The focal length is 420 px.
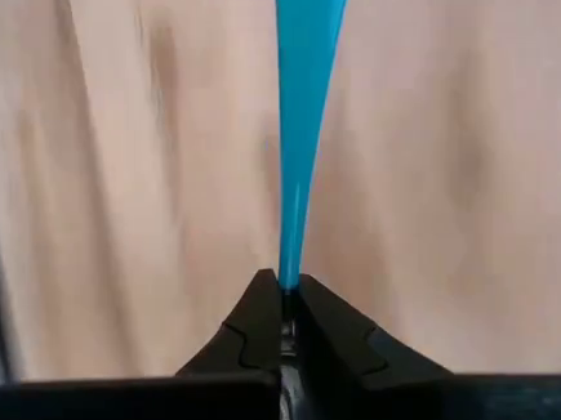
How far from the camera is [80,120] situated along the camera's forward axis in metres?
0.213

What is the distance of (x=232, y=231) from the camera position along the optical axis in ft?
0.613

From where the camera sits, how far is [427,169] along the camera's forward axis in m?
0.157

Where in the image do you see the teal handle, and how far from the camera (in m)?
[285, 276], 0.096 m

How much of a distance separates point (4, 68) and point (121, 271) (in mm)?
137

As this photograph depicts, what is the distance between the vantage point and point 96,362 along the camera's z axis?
0.222 m

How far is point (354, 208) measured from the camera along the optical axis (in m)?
0.168

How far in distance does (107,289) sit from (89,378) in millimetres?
55

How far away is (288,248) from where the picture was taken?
92 millimetres

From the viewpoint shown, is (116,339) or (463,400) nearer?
(463,400)

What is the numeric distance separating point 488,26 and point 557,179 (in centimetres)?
5.7

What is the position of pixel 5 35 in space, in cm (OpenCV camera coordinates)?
(-15.6, -9.9, 22.8)

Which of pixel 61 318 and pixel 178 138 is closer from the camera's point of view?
pixel 178 138

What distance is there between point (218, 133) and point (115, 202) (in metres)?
0.068

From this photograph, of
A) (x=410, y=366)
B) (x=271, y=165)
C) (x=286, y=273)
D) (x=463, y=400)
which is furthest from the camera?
(x=271, y=165)

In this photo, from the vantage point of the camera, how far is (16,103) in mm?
229

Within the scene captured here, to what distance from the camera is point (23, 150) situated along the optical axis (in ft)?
0.753

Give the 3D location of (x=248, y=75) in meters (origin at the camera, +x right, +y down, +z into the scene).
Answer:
(-0.014, -0.058, 0.179)
